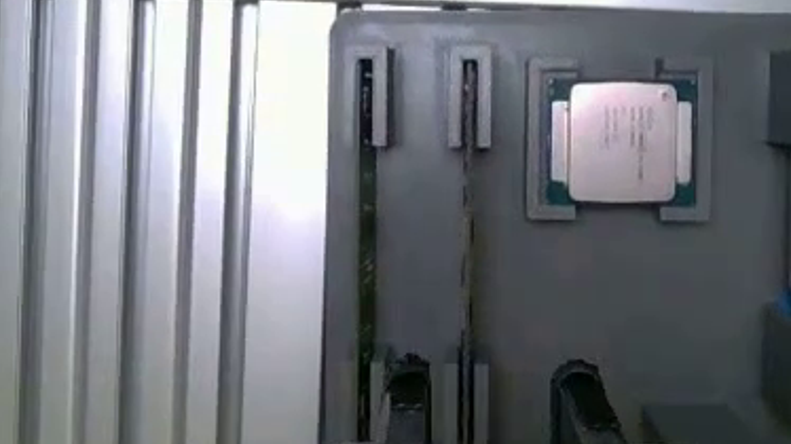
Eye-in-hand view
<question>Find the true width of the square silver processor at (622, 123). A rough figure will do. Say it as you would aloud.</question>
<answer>four centimetres</answer>
